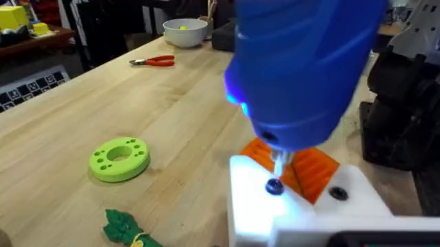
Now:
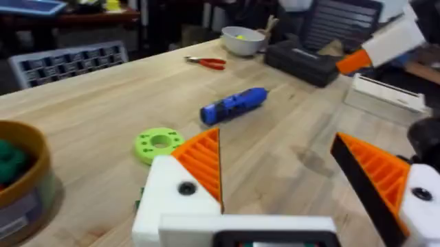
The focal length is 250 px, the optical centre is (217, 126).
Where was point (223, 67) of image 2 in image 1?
[172, 62]
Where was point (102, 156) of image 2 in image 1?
[53, 188]
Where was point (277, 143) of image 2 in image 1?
[246, 123]
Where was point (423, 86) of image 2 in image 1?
hidden
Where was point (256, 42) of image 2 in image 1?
[200, 30]
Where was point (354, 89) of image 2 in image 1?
hidden
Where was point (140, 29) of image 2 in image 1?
[82, 51]
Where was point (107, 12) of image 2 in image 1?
[36, 37]
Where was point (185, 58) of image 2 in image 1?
[131, 62]
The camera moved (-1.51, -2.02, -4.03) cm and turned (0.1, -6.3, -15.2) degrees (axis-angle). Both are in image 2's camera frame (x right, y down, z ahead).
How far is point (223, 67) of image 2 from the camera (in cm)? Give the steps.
Match in image 1: (172, 62)
Lens distortion: small
Without the rotation = (172, 62) rotated by (-0.1, 6.3, 15.2) degrees = (218, 57)
Disparity in y = 57 − 67 = -10 px
Pixels from centre = 57 − 126 = -69 px
Depth = (focal length × move down − pixels from centre × move ahead) ÷ disparity = (250 × (-2.02) − (-69) × (-4.03)) ÷ (-10) = (-505 − 278.07) ÷ (-10) = -783.07 ÷ (-10) = 78.3 cm
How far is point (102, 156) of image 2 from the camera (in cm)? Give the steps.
Match in image 1: (53, 188)
Lens distortion: small
Without the rotation = (53, 188) rotated by (-0.1, 6.3, 15.2) degrees = (80, 146)
Disparity in x = 80 − 102 = -22 px
Pixels from centre = 80 − 217 = -137 px
Depth = (focal length × move right − pixels from centre × move ahead) ÷ disparity = (250 × (-1.51) − (-137) × (-4.03)) ÷ (-22) = (-377.5 − 552.11) ÷ (-22) = -929.61 ÷ (-22) = 42.3 cm
